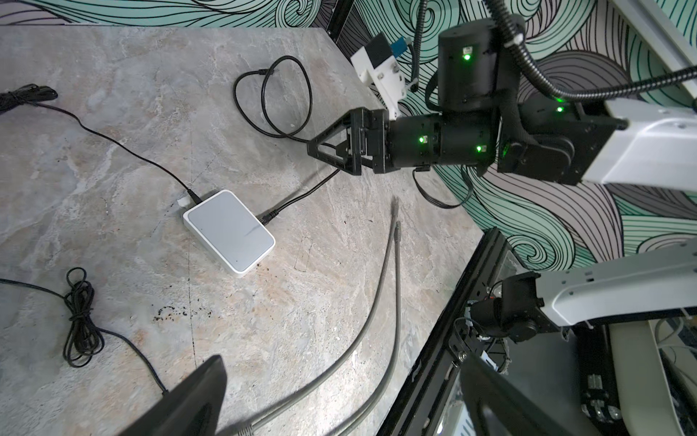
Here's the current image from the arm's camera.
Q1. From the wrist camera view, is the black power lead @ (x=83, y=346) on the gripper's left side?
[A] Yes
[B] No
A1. [A]

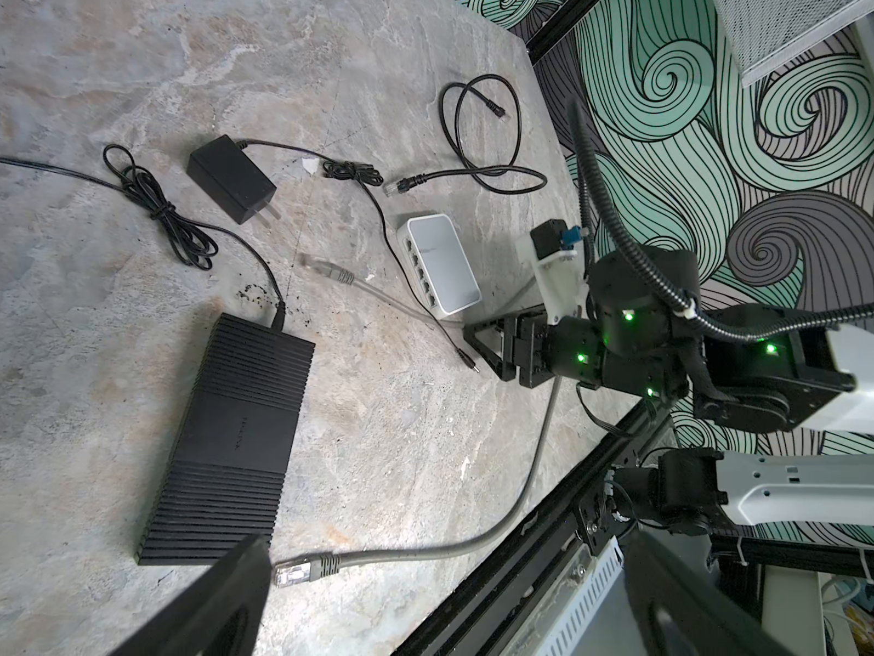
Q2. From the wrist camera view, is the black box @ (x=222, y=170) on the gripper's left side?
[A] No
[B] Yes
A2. [B]

